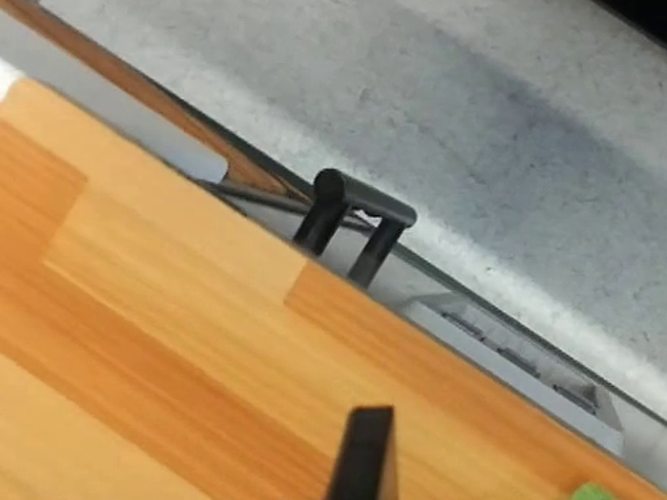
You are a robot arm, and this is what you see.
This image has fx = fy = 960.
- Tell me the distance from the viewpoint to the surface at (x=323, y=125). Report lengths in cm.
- Roughly 91 centimetres from the viewpoint.
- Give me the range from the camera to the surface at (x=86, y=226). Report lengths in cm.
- About 31 centimetres.
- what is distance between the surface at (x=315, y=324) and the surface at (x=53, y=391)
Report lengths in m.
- ~0.08 metres
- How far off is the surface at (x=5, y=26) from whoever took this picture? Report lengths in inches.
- Somewhere near 15 inches.
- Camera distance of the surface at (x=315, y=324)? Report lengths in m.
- 0.29 metres, roughly.
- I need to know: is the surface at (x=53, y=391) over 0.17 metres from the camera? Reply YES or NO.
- YES
